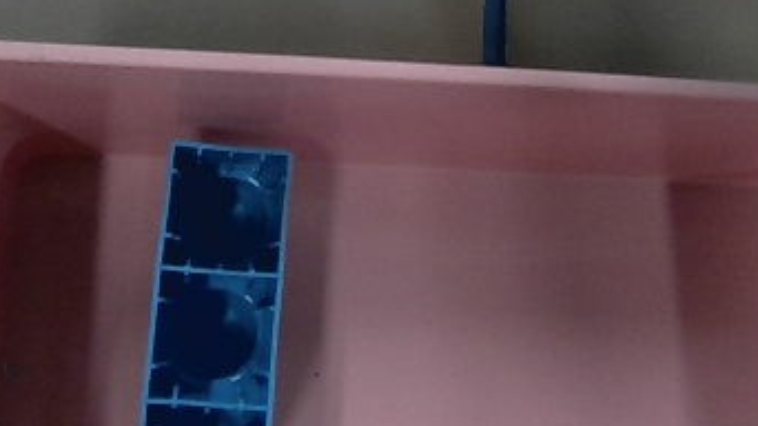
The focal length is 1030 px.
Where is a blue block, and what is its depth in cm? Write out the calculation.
Pixel: (209, 380)
Edge pixels: (152, 339), (276, 349)
Apparent span = √((276 - 152)² + (349 - 339)²) = 124 px
Physical span ≈ 3.2 cm
Depth = focal length × physical span / apparent span = 1030 × 3.2 / 124 = 26.6 cm
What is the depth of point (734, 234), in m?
0.338
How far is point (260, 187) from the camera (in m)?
0.274
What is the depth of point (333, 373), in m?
0.312
